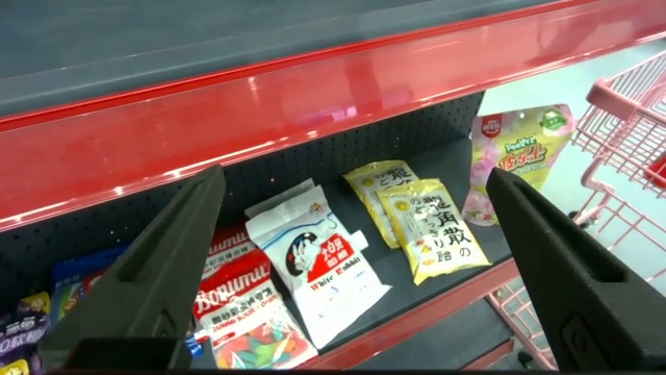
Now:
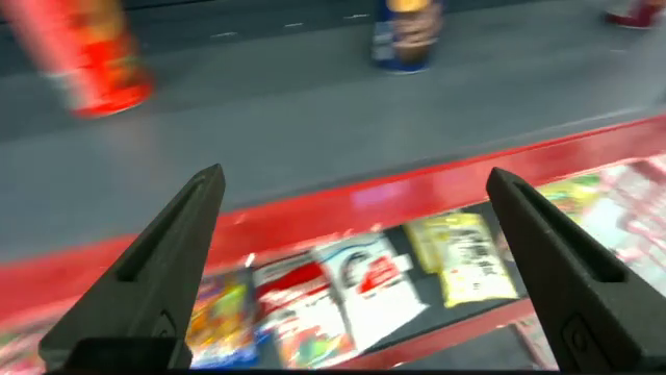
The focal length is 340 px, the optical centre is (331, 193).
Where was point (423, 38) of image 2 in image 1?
out of view
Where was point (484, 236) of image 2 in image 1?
[448, 201]
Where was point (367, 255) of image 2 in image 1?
[317, 235]
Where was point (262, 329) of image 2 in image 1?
[195, 337]
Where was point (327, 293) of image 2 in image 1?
[267, 286]
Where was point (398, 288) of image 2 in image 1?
[354, 269]
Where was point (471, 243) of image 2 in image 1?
[436, 209]
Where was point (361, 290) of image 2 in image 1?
[312, 276]
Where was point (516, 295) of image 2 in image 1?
[488, 261]
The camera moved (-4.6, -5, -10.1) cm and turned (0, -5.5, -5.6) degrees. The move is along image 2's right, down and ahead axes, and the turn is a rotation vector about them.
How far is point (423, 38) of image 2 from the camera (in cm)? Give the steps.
In image 1: out of view, so can't triangulate
Depth by eye ≈ 33.8 cm
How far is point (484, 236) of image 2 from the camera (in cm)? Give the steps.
In image 1: (448, 201)
Lens distortion: small
Corrected for the turn = (448, 201) rotated by (0, 5.5, 5.6) degrees = (484, 215)
Shift in y = 215 - 236 = -21 px
Pixels from centre = 215 - 193 = 22 px
Depth = (focal length × move down - pixels from centre × move ahead) / shift = (340 × (-5) - 22 × (-10.1)) / (-21) = (-1700 - (-222.2)) / (-21) = -1477.8 / (-21) = 70.4 cm
